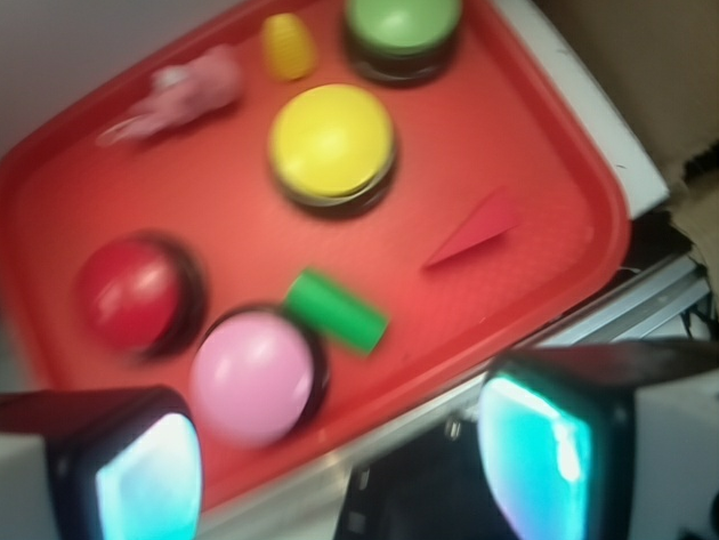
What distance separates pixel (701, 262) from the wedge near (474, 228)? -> 0.154 meters.
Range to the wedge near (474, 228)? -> 0.226 meters.
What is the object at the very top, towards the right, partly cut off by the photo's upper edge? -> It is a green domed button on a dark base.
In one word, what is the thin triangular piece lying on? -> Tray
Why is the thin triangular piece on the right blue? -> It's red, not blue.
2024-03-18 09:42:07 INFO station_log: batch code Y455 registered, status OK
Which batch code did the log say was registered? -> Y455
